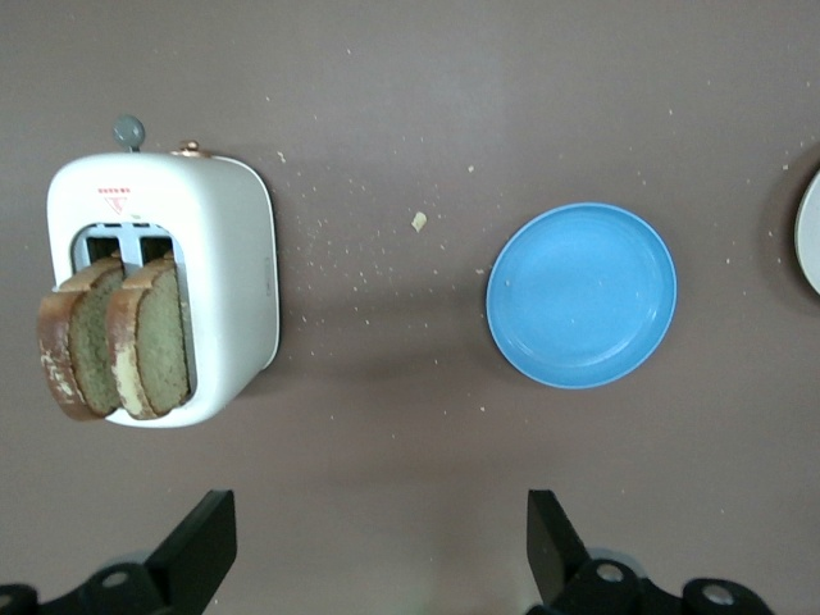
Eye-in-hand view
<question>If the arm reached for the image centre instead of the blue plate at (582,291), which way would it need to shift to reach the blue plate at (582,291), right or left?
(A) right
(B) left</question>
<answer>A</answer>
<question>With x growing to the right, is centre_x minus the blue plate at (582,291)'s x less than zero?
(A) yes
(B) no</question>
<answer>A</answer>
